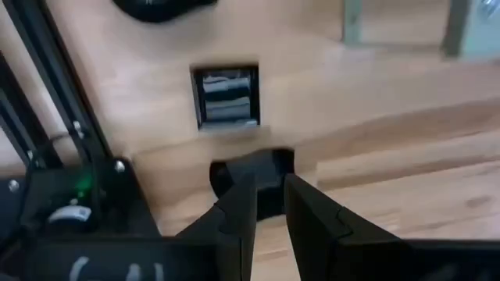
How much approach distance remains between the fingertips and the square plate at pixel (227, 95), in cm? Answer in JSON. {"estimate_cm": 15.6}
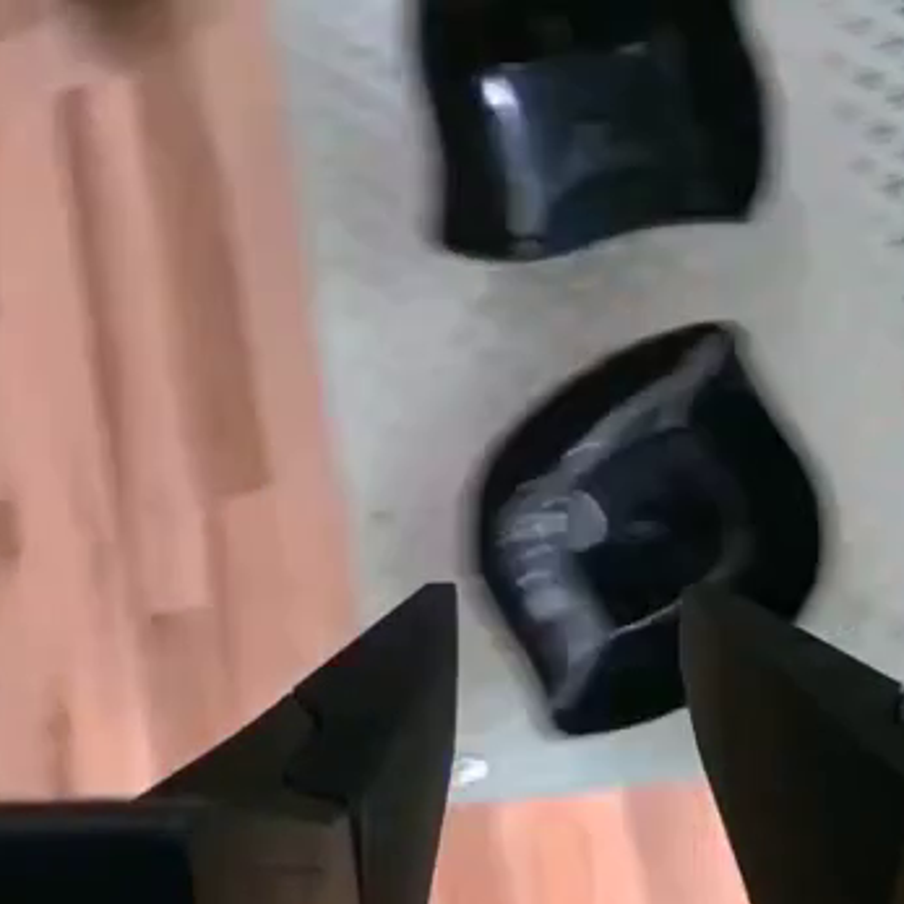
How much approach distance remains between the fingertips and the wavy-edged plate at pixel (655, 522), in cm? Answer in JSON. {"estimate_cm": 11.1}
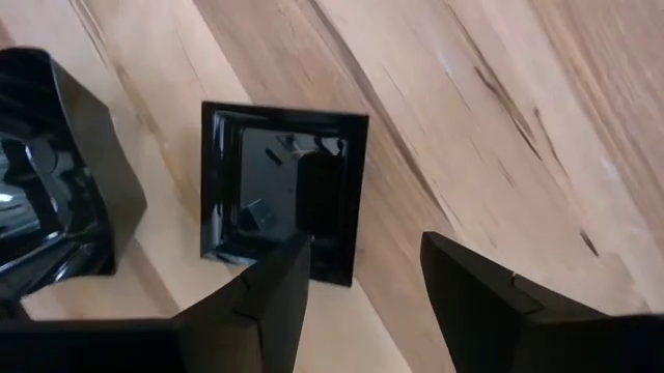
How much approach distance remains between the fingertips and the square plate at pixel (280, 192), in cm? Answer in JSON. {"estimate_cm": 2.4}
